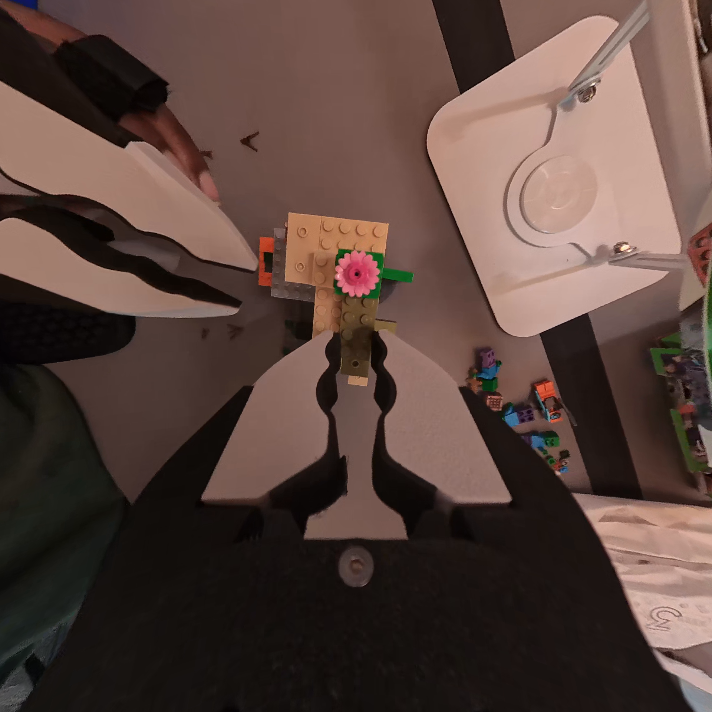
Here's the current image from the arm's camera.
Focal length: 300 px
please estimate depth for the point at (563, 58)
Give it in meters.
0.244 meters

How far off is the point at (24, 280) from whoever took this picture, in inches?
4.7 inches

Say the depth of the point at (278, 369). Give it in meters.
0.103 meters

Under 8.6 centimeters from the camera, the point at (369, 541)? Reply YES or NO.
YES

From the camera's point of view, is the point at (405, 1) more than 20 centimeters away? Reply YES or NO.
YES

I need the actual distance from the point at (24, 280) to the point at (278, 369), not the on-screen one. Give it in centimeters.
11.1 centimeters

